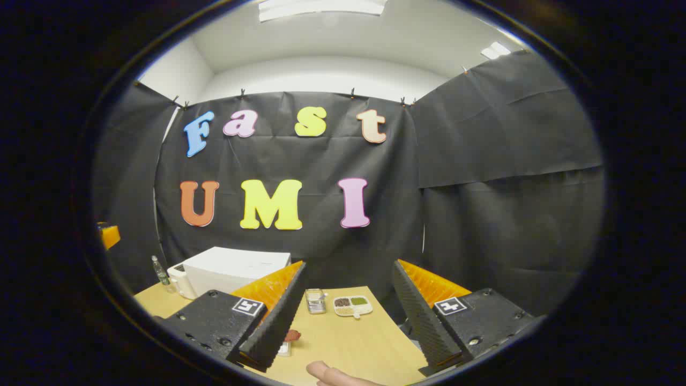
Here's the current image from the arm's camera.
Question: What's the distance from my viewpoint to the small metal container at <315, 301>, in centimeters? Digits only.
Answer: 58.9

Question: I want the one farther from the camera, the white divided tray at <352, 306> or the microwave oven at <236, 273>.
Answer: white divided tray

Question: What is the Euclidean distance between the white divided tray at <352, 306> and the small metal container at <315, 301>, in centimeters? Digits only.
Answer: 16.0

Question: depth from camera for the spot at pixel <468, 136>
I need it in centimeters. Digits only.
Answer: 68.0

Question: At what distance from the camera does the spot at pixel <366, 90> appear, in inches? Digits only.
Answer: 45.2

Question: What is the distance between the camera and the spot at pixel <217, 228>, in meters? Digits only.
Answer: 0.796

